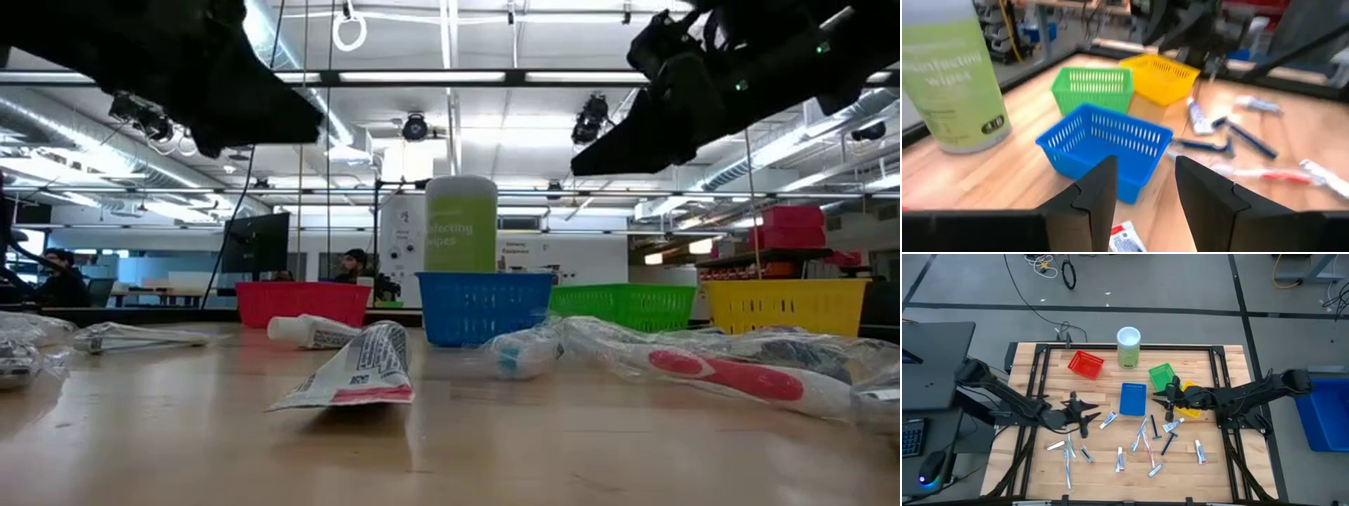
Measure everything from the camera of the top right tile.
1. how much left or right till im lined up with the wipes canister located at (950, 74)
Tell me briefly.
From here, 0.226 m left.
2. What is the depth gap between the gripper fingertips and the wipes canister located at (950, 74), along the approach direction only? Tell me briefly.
Approx. 0.181 m.
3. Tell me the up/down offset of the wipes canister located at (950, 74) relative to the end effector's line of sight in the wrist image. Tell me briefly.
0.024 m up in the wrist view.
